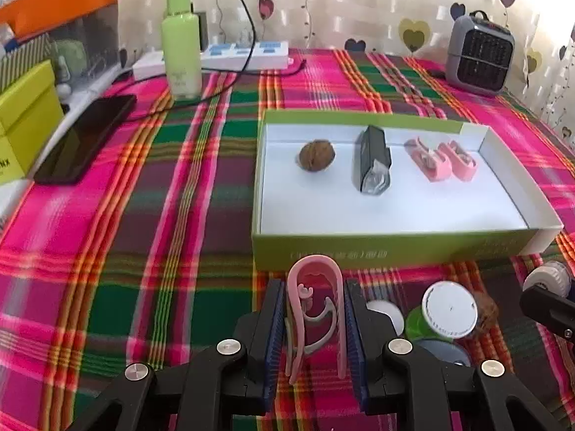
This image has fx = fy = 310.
Accounting for perspective, the smaller of the green bottle @ 182,41 and the walnut @ 315,154 is the walnut.
If the phone @ 85,138 were picked up and set down at the green bottle @ 182,41, it would have traveled across the image to the right.
For the walnut @ 315,154 to get to the phone @ 85,138, it must be dragged across the image to the left.
